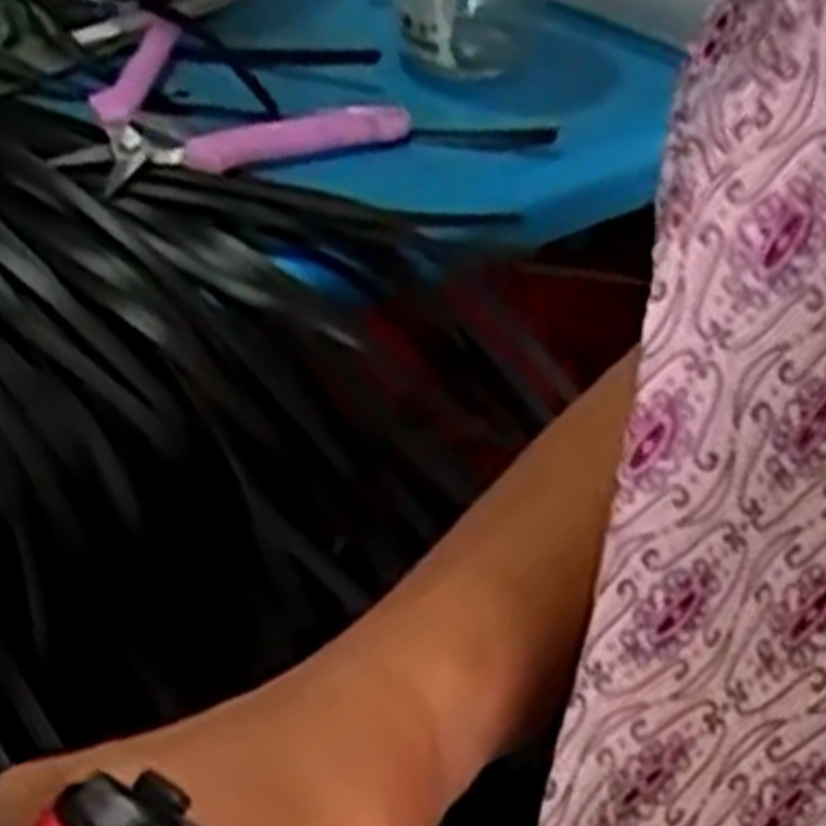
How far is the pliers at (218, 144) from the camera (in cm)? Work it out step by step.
Edges: (56, 162), (407, 111)
Real size parallel to the image plane ≈ 15.7 cm
Size in pixels = √((407 - 56)² + (162 - 111)²) = 355 px
Focal length ≈ 1440 px
Distance from the camera = focal length · real size / size in pixels = 1440 · 15.7 / 355 = 63.7 cm
